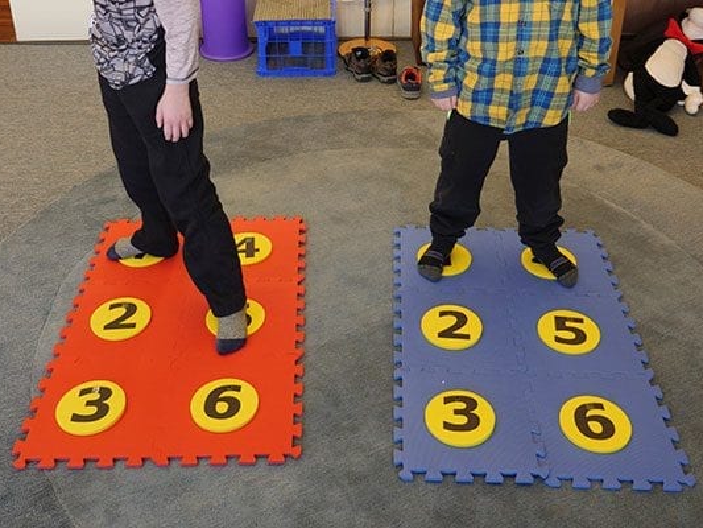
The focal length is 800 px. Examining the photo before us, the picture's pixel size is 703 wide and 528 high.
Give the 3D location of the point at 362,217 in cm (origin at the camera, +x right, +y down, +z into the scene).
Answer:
(3, -12, 209)

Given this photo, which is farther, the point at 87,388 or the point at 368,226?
the point at 368,226

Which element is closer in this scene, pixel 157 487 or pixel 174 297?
pixel 157 487

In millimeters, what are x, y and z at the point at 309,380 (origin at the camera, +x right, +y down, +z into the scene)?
(-87, 240, 1648)

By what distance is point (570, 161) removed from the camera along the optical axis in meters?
2.30

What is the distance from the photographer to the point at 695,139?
2.42m

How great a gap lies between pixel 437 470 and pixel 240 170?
3.71ft

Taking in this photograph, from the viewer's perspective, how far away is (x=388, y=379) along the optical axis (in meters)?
1.65

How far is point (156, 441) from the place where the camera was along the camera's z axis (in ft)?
4.98

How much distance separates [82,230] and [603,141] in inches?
59.5

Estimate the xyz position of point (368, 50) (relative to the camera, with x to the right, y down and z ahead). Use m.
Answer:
(0.06, -0.73, 2.75)

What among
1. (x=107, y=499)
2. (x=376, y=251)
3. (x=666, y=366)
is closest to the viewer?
(x=107, y=499)

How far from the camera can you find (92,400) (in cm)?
159

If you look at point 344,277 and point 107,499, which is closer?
point 107,499

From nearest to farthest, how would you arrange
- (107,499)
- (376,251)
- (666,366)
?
(107,499), (666,366), (376,251)

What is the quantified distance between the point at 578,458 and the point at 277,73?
1.75 metres

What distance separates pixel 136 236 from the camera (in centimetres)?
190

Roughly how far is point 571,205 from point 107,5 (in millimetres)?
1310

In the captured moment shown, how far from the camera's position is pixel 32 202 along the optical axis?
2152 millimetres

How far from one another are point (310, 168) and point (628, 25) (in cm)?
137

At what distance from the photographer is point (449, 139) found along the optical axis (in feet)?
5.56

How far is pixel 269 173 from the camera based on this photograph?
7.40 feet

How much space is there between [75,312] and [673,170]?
165 centimetres
